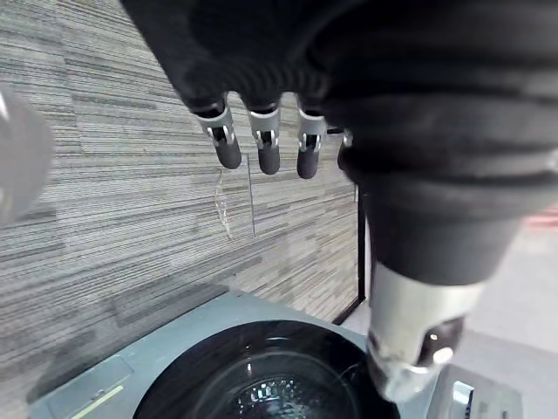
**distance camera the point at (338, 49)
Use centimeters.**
The point at (338, 49) is at a depth of 4.7 cm.

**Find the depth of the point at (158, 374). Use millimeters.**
The point at (158, 374) appears at a camera distance of 553 mm.

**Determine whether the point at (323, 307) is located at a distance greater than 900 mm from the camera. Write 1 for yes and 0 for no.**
1

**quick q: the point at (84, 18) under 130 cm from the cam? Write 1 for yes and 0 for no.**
1

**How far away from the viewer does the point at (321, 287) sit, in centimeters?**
Looking through the camera, the point at (321, 287) is about 136.2 cm away.

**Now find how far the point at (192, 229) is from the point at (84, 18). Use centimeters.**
The real-world distance between the point at (84, 18) and the point at (192, 229) is approximately 50.8 cm.

